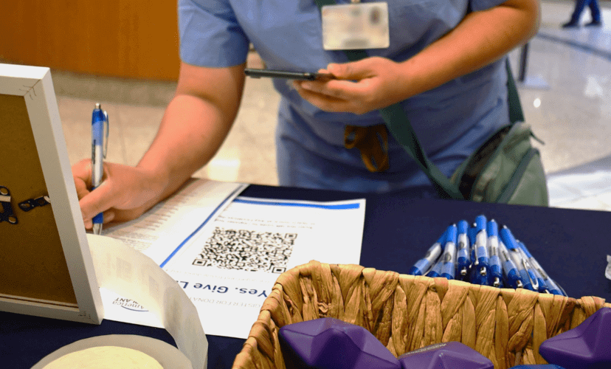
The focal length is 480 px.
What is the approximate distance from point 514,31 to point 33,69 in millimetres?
703

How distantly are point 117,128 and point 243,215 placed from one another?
222cm

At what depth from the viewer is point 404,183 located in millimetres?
947

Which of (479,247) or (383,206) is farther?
(383,206)

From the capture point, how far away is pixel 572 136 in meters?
2.53

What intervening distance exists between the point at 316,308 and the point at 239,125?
94.0 inches

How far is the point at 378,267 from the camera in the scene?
551mm

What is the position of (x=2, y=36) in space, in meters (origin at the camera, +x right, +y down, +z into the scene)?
(-1.99, -0.97, 3.14)

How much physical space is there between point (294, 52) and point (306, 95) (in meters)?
0.12

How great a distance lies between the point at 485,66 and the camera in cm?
81

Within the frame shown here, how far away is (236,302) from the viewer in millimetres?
497

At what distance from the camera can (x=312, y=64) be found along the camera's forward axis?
80 cm

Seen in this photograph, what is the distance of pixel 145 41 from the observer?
279cm

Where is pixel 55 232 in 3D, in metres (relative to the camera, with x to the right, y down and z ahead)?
(-0.21, 0.04, 0.40)

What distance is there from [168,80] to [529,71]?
2.61m

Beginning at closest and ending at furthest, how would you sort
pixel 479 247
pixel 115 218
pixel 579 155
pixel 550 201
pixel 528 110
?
pixel 479 247 < pixel 115 218 < pixel 550 201 < pixel 579 155 < pixel 528 110

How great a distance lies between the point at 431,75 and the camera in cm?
72

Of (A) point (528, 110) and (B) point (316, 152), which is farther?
(A) point (528, 110)

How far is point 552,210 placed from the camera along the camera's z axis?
2.21ft

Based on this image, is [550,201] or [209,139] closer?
[209,139]

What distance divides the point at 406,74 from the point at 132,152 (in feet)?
6.48

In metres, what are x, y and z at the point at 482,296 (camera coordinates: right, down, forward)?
(0.14, 0.09, 0.38)

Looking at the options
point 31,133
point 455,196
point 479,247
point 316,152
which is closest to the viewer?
point 31,133
